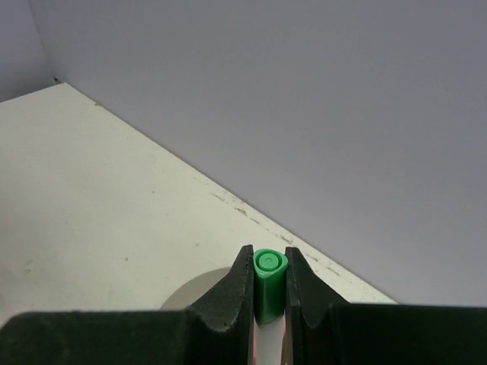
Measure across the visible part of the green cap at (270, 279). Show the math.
True size ≈ 2.9 cm
Endpoints: (270, 249), (270, 322)
Size in the image = 322 − 249 = 73 px
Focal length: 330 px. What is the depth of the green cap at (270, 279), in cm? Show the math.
Depth = focal length × true size / size in the image = 330 × 2.9 / 73 = 13.1 cm
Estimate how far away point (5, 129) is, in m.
0.481
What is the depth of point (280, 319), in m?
0.131
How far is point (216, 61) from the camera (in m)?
0.365
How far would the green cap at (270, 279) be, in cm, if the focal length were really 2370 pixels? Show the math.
Depth = focal length × true size / size in the image = 2370 × 2.9 / 73 = 94.2 cm
